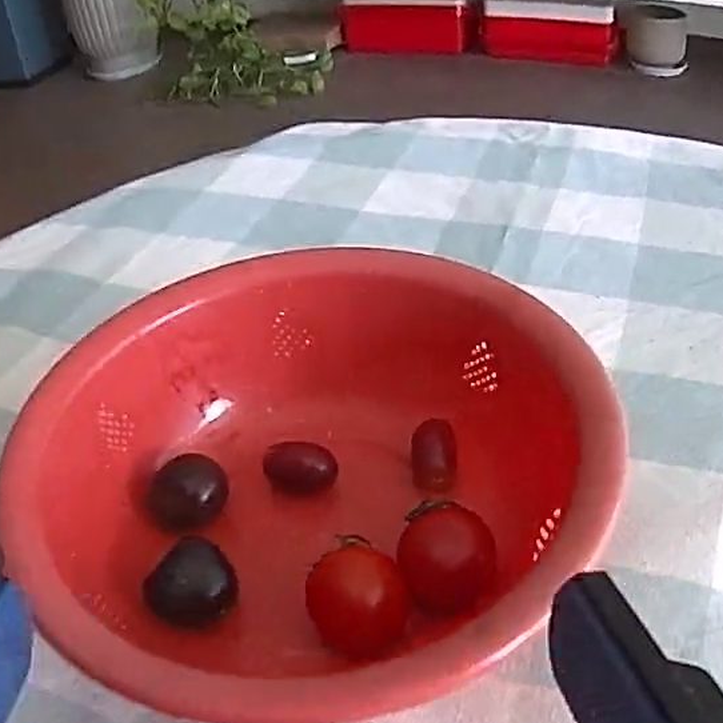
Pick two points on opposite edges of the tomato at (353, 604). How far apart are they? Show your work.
Physical size ~ 3.1 cm
Endpoints: (317, 631), (399, 571)
Size in the image = sqrt((399 - 317)**2 + (631 - 571)**2) = 102 px
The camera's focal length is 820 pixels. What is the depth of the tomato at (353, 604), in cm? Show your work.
Distance from the camera = focal length * physical size / size in the image = 820 * 3.1 / 102 = 24.9 cm
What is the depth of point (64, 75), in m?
2.482
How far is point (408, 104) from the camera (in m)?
1.834
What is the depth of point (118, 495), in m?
0.288
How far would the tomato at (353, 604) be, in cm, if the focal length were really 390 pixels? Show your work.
Distance from the camera = focal length * physical size / size in the image = 390 * 3.1 / 102 = 11.9 cm
